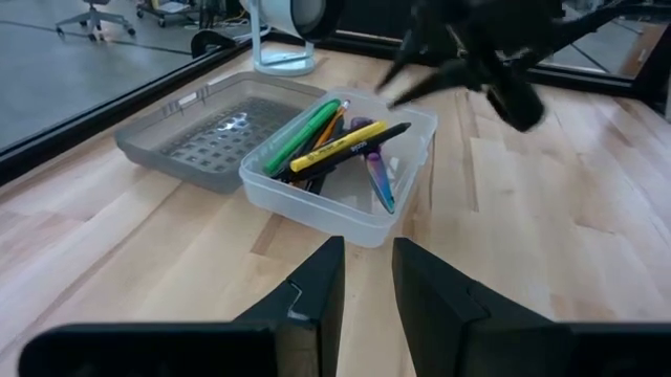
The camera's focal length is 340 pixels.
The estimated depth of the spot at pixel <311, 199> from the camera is 252 mm.
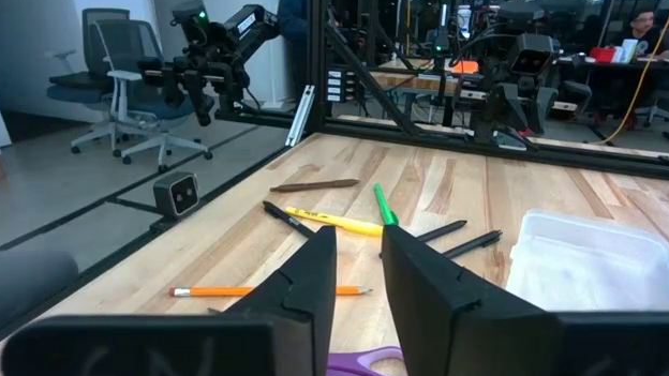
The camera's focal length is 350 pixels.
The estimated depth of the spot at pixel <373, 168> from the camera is 614 mm.
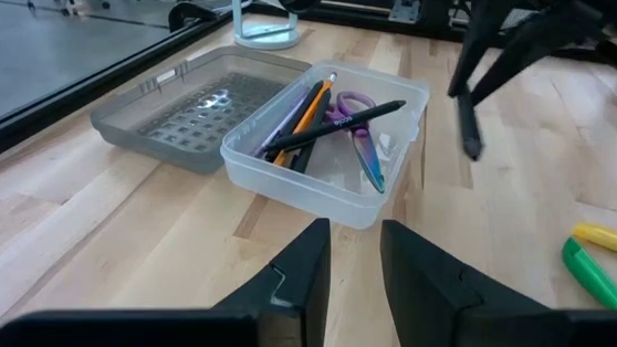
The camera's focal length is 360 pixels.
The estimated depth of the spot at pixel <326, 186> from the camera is 247 mm.
